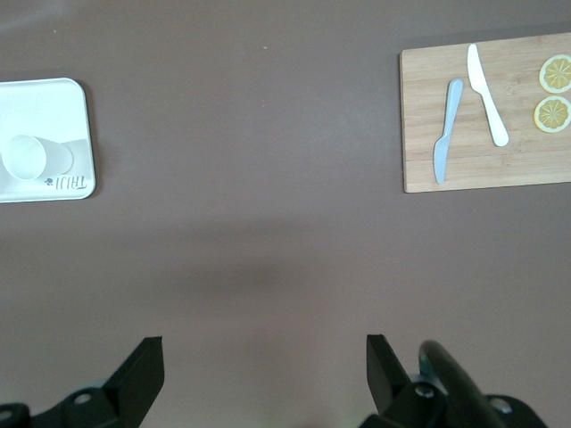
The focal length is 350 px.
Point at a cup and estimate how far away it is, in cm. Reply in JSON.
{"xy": [31, 160], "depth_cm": 59.1}
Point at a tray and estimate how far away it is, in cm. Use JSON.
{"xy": [45, 107], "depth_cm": 63.2}
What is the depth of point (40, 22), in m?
0.618
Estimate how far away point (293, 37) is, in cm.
59.2
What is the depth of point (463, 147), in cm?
58.2
